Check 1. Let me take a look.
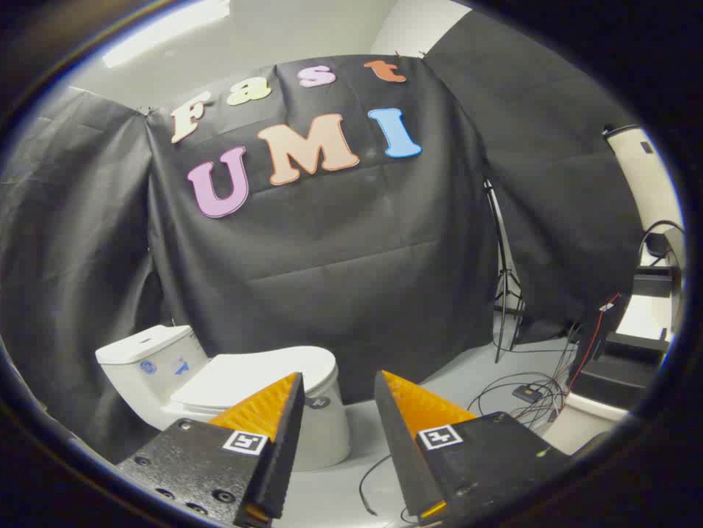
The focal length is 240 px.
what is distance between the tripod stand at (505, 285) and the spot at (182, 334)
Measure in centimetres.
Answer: 134.5cm
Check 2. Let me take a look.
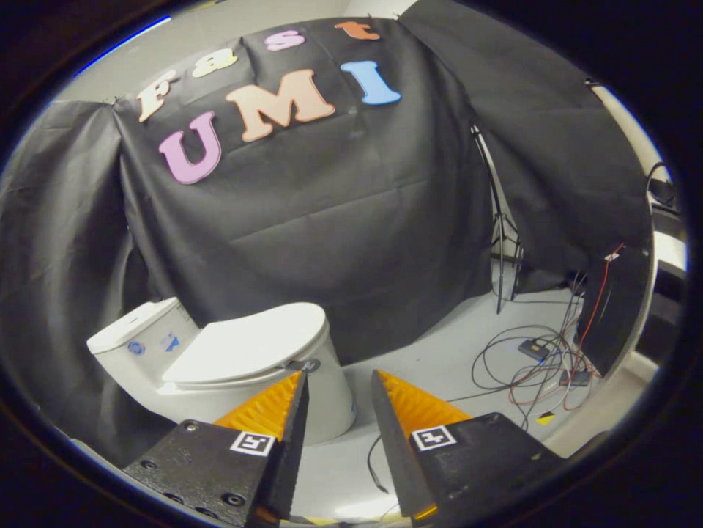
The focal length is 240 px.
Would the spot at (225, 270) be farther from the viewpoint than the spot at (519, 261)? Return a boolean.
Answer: false
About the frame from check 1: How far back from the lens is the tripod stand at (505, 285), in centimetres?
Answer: 94.7cm
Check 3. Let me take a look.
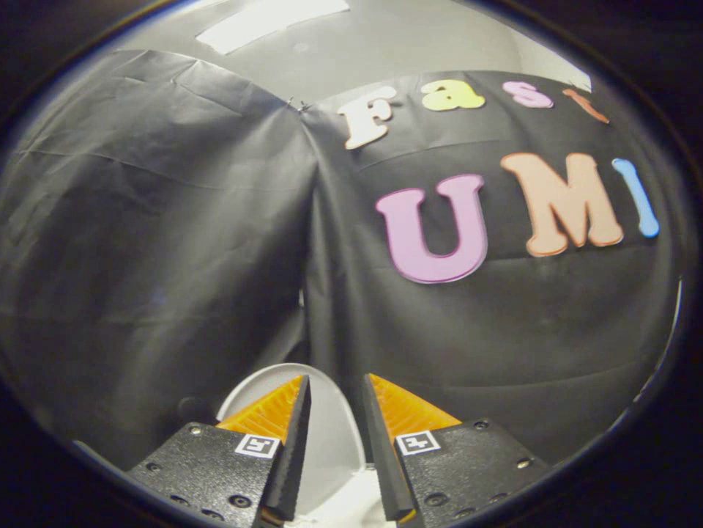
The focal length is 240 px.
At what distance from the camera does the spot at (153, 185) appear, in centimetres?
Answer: 38.8cm
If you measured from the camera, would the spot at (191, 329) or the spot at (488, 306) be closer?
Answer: the spot at (191, 329)
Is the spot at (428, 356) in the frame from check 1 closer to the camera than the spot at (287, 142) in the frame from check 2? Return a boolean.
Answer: false
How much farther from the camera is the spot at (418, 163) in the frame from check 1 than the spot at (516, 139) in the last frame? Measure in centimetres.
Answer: 37.6cm
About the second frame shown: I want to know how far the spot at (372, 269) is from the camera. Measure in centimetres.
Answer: 78.4cm
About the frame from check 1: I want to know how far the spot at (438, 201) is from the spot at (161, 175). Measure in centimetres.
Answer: 120.1cm
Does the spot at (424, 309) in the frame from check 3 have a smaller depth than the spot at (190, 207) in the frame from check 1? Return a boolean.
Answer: true
